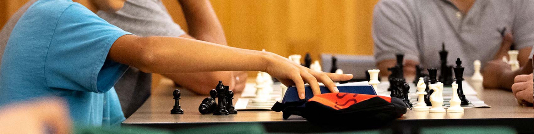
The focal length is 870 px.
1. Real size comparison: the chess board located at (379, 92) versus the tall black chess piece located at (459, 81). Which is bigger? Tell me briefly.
The bigger one is the chess board.
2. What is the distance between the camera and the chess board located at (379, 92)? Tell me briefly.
Around 6 ft.
